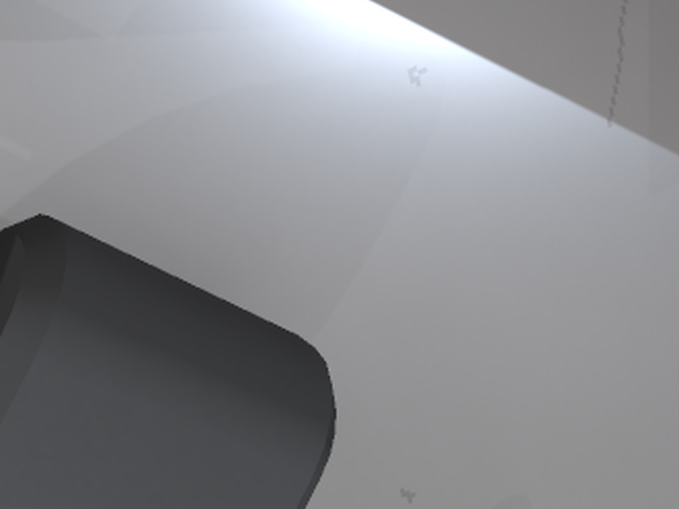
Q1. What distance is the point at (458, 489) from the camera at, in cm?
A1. It's roughly 14.1 cm from the lens.

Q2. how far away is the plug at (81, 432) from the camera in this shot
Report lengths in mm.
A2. I'd say 97 mm.

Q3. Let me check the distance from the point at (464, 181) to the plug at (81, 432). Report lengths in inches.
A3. Close to 2.1 in.

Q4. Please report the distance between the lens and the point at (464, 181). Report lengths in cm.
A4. Somewhere near 13.2 cm.

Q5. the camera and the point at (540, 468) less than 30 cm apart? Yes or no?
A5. Yes

